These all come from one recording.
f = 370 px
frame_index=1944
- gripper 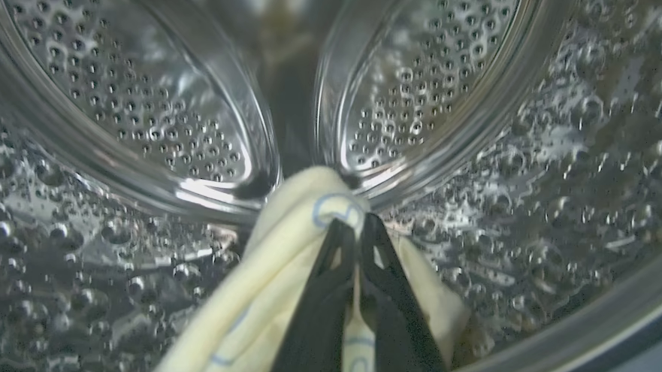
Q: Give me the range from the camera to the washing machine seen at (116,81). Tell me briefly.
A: About 327 mm from the camera.
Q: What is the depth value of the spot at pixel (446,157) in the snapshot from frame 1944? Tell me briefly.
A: It's roughly 392 mm from the lens.
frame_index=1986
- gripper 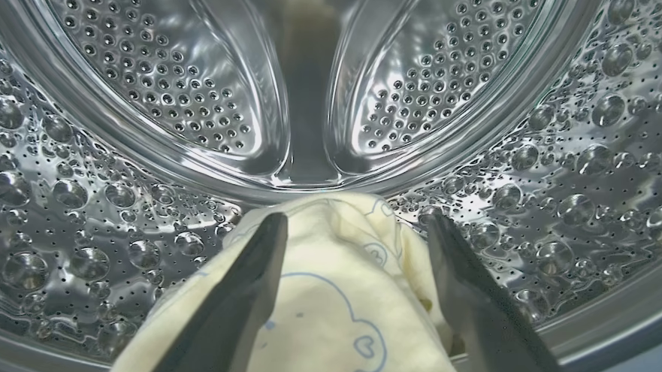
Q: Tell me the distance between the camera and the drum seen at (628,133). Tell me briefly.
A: It's about 241 mm away.
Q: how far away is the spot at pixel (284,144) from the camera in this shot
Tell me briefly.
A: 386 mm, roughly.
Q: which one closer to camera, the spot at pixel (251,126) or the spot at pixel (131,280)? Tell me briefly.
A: The spot at pixel (131,280), I think.
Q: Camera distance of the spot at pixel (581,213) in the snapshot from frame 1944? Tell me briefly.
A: Its depth is about 254 mm.
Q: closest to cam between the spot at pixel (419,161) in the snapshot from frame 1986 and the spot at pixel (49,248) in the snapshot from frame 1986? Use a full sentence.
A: The nearer one is the spot at pixel (49,248) in the snapshot from frame 1986.
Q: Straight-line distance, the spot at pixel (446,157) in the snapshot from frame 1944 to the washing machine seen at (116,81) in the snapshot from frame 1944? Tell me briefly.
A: approx 325 mm
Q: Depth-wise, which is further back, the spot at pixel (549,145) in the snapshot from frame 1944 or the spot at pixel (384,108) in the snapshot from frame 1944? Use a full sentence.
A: The spot at pixel (384,108) in the snapshot from frame 1944 is the farther one.
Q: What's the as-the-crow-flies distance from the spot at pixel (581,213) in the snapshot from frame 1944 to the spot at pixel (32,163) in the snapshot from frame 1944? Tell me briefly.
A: They're about 425 mm apart.
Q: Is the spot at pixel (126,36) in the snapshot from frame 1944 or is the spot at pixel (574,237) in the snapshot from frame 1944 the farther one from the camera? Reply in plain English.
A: Looks like the spot at pixel (126,36) in the snapshot from frame 1944.
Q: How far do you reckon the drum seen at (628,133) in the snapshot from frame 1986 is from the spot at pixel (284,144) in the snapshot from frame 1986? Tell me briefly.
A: They're about 295 mm apart.
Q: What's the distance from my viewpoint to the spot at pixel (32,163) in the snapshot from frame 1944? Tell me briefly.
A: Looks like 304 mm.
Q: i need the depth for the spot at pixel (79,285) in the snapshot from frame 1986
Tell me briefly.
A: Somewhere near 262 mm.
